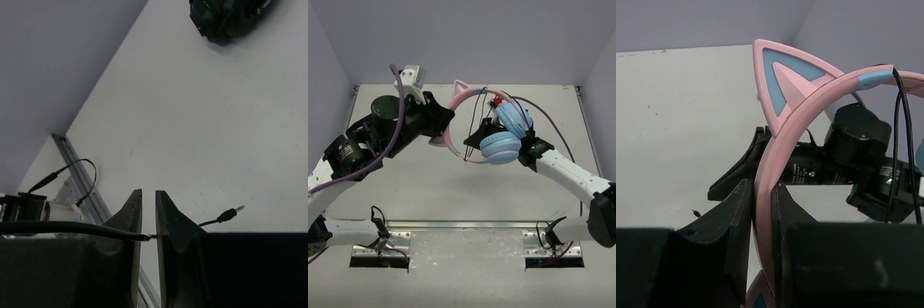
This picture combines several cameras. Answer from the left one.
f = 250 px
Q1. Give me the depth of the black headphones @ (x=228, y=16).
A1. 365 mm

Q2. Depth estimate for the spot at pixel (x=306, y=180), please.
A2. 300 mm

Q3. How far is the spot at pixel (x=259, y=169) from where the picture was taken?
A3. 339 mm

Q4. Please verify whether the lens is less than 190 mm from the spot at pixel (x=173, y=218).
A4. yep

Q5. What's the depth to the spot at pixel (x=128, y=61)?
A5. 601 mm

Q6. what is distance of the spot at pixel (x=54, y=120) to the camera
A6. 716 mm

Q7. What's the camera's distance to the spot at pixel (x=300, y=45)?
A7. 349 mm

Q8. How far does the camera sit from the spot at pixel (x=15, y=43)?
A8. 560 mm

